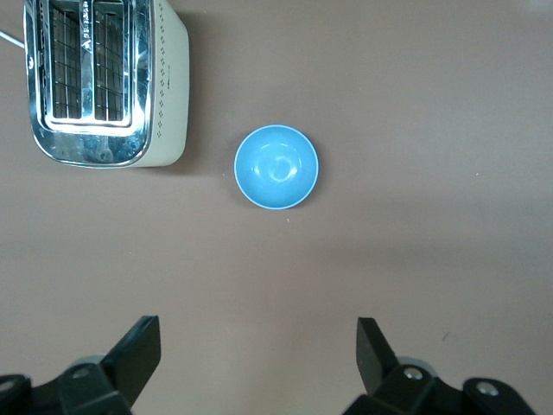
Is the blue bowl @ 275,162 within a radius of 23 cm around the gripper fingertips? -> No
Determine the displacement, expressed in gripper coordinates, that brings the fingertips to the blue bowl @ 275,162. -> Right 0.3 cm, up 11.0 cm and forward 42.0 cm
